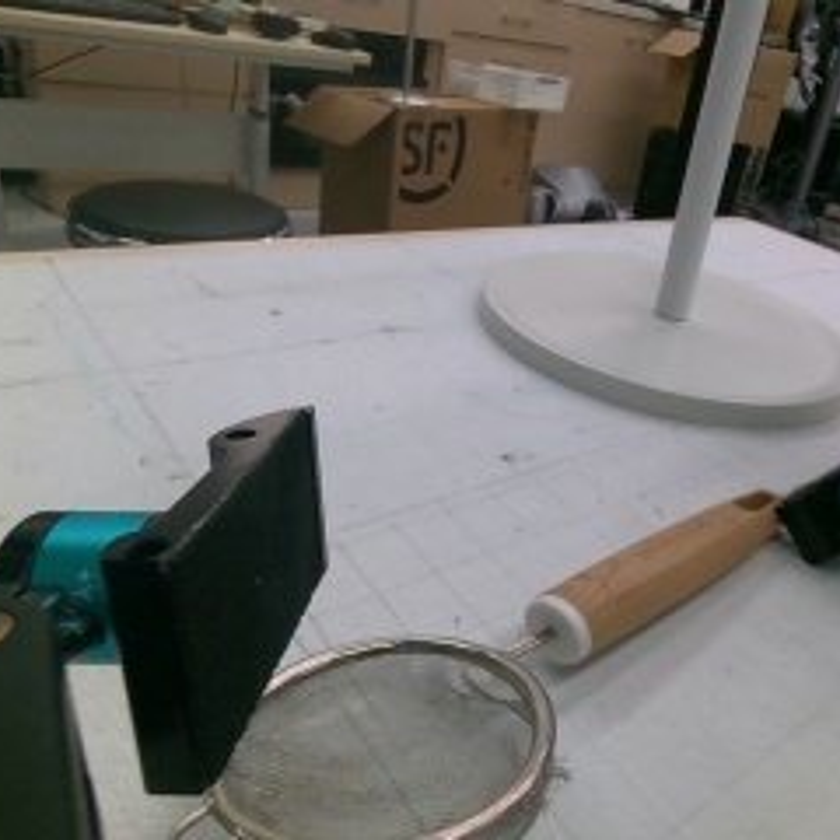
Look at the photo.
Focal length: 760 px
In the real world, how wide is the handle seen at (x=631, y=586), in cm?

2.0

